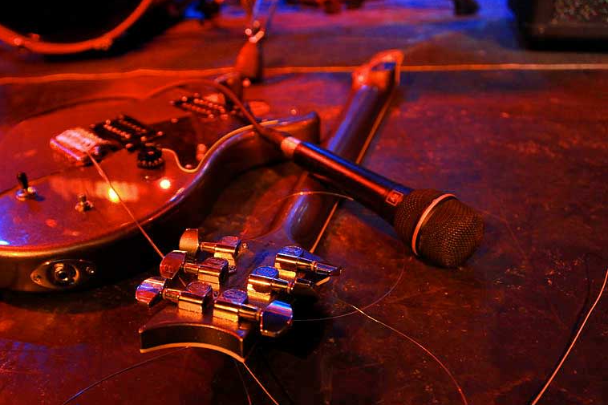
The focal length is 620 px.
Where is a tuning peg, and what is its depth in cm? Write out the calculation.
Location: (253, 313)
Edge pixels: (215, 301), (292, 322)
Size in the image = sqrt((292 - 215)**2 + (322 - 301)**2) = 80 px
Real size ~ 4.5 cm
Depth = focal length * real size / size in the image = 620 * 4.5 / 80 = 34.9 cm
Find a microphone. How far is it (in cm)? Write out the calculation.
Location: (399, 205)
Edge pixels: (270, 133), (477, 247)
Size in the image = sqrt((477 - 270)**2 + (247 - 133)**2) = 236 px
Real size ~ 16.8 cm
Depth = focal length * real size / size in the image = 620 * 16.8 / 236 = 44.1 cm
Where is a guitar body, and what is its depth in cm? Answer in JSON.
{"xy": [60, 182], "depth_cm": 49.8}
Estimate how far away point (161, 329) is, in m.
0.36
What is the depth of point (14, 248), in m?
0.42
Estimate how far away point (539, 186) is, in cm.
55.9
